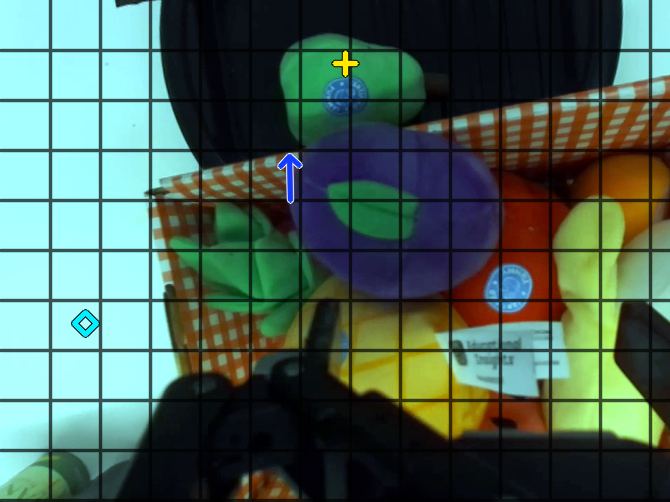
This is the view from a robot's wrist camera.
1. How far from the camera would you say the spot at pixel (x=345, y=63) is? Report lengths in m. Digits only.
0.256
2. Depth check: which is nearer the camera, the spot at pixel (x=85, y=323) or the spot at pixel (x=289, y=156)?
spot at pixel (x=289, y=156)
